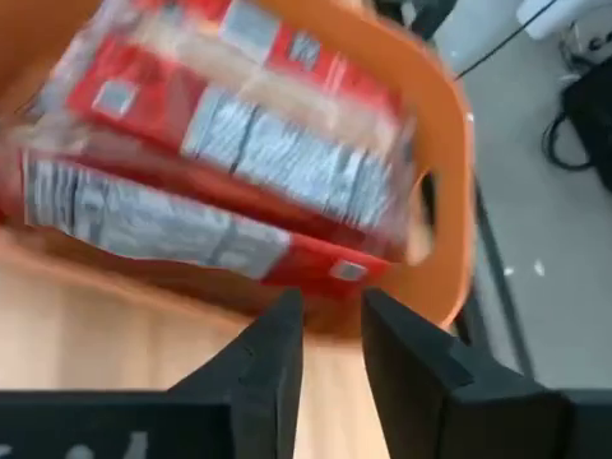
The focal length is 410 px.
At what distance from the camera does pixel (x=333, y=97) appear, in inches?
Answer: Close to 10 inches.
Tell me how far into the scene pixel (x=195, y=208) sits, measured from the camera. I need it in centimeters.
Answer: The camera is 19 centimeters from pixel (x=195, y=208).
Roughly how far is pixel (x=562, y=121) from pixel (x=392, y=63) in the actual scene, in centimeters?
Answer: Just about 222 centimeters.
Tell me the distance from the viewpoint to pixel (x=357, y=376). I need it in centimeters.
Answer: Close to 28 centimeters.
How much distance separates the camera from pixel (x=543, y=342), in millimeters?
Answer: Approximately 1541 millimeters.
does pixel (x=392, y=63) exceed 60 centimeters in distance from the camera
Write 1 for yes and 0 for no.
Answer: 0
